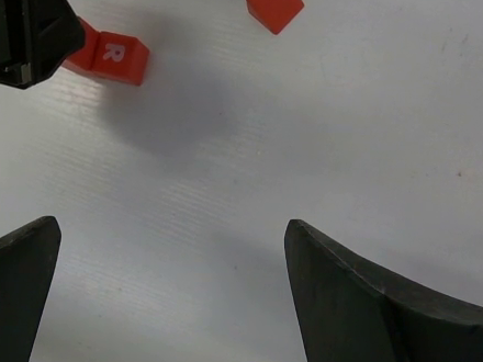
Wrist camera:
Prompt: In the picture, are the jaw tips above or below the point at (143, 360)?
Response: above

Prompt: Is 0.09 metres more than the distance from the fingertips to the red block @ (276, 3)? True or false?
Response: false

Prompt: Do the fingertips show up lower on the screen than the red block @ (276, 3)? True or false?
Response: true

